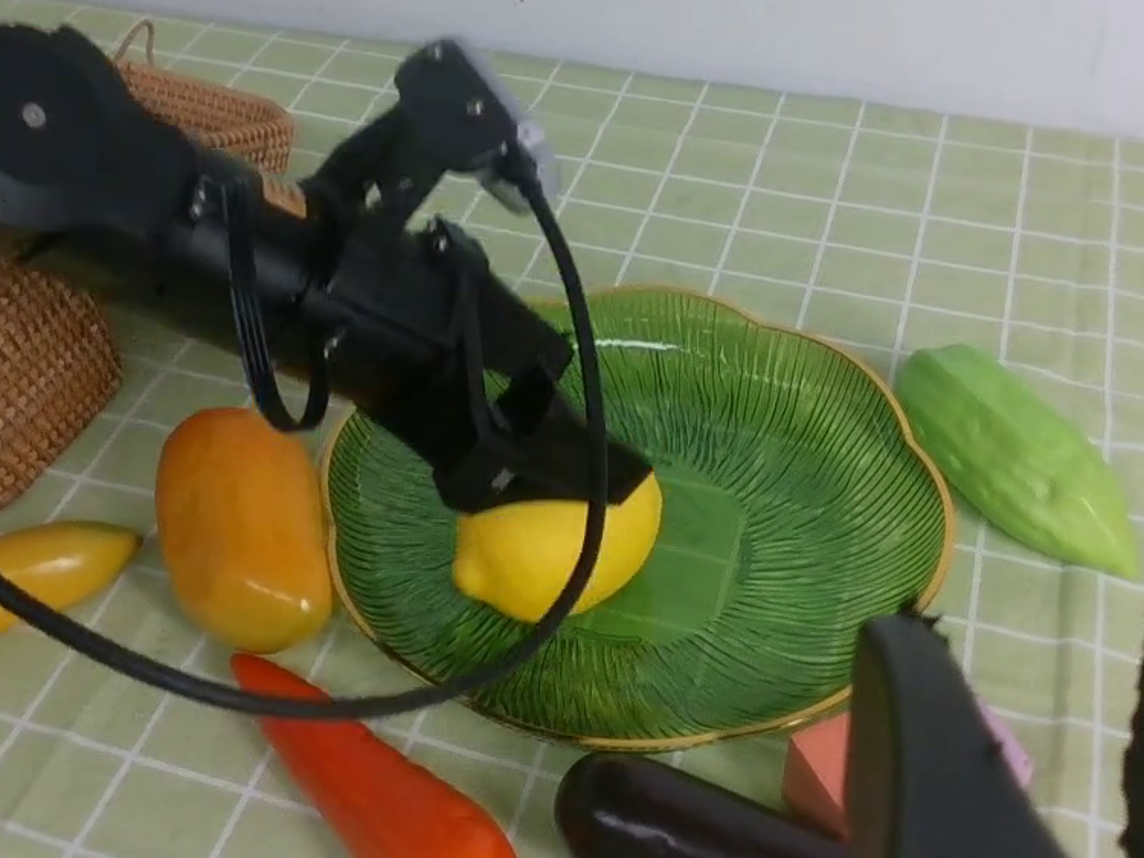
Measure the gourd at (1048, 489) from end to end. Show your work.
Actual size ~ 12.5 cm
Opposite edges: (905, 363), (1137, 567)
Size in pixels = sqrt((1137 - 905)**2 + (567 - 363)**2) = 309 px
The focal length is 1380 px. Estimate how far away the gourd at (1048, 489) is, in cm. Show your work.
Depth = focal length * actual size / size in pixels = 1380 * 12.5 / 309 = 55.8 cm
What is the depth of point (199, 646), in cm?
55.6
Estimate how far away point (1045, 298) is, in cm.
70.2
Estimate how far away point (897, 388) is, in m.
0.621
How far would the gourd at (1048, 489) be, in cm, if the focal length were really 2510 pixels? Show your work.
Depth = focal length * actual size / size in pixels = 2510 * 12.5 / 309 = 101.5 cm
